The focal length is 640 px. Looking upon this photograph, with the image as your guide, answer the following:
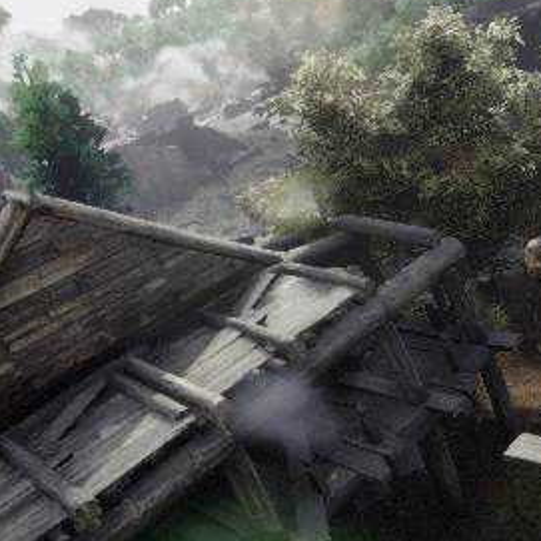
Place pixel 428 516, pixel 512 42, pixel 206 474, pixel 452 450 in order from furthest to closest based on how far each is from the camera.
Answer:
pixel 512 42 > pixel 452 450 > pixel 428 516 > pixel 206 474

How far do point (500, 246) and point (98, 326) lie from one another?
17.9 m

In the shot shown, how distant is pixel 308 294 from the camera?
12189mm

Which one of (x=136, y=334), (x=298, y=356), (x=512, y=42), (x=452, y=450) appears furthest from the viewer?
(x=512, y=42)

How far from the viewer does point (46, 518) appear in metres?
8.06

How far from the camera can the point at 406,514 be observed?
13.5 metres

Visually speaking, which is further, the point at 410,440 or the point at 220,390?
the point at 410,440

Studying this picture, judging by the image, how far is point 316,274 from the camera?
12.7 metres

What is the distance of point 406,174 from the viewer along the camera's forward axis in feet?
52.6

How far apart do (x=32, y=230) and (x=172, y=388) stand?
3.31 metres

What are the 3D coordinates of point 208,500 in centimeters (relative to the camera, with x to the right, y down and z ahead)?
(-109, 409, 1125)

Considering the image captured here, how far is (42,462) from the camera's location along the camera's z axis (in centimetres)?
893

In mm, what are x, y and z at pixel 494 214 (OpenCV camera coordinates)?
(5658, -1384, 16060)

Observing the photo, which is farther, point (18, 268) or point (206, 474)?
point (18, 268)

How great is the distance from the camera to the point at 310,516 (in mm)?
10250

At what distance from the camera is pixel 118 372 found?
1064 centimetres

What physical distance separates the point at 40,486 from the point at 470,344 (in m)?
9.35

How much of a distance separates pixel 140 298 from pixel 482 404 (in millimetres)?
10542

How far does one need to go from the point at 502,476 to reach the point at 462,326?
3351 millimetres

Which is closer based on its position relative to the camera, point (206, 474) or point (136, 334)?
point (206, 474)

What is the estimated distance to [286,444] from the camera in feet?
40.1

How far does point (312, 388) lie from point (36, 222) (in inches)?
269

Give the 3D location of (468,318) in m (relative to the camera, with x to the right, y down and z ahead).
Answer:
(4.28, 1.06, 13.68)
